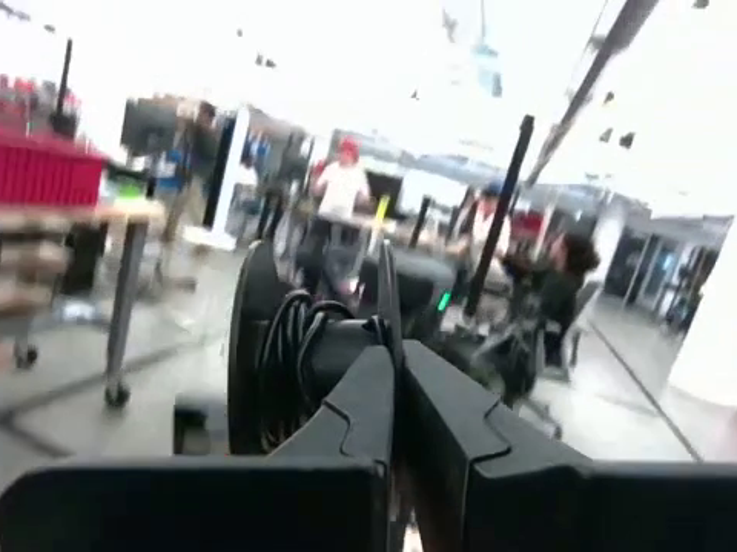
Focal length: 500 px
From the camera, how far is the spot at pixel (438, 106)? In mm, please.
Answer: approximately 5610 millimeters
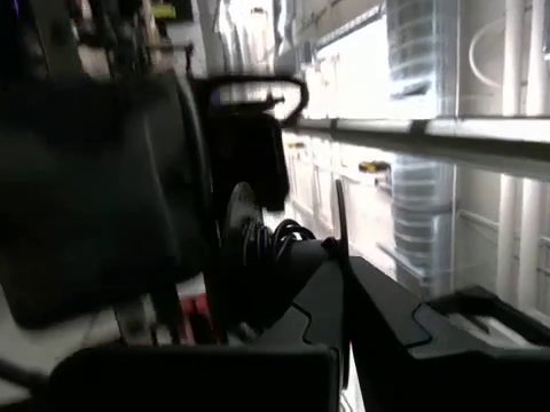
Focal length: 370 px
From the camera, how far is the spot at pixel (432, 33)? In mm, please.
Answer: approximately 2321 millimeters
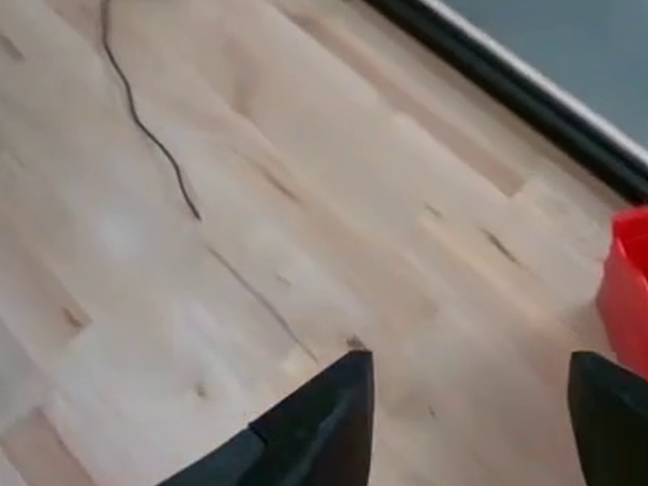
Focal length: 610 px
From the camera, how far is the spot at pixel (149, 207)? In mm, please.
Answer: approximately 458 millimeters
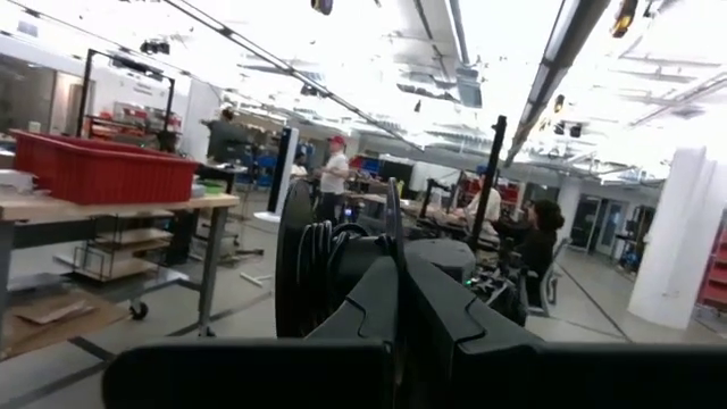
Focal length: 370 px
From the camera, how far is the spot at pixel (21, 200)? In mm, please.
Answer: approximately 1180 millimeters
